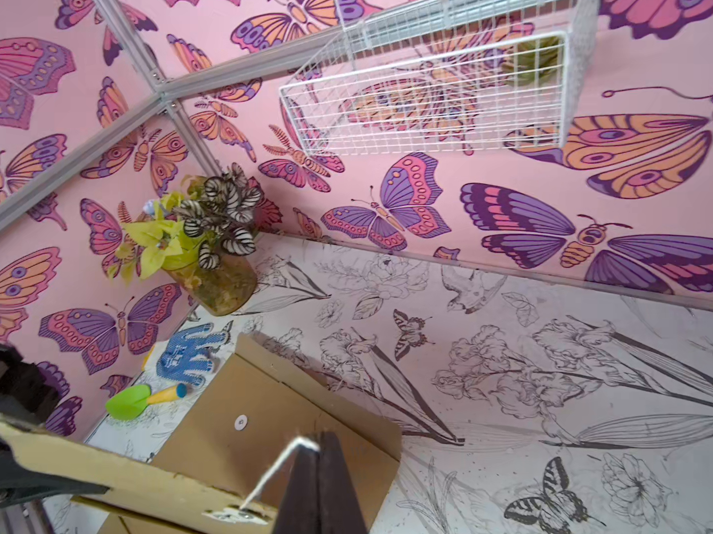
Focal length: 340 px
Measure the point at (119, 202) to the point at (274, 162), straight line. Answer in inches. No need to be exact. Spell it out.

Fourteen inches.

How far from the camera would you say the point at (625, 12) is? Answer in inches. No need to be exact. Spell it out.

Fourteen inches.

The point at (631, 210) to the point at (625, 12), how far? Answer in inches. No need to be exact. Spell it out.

Nine inches.

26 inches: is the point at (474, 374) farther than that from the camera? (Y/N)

N.

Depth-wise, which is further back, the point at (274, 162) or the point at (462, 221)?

The point at (274, 162).

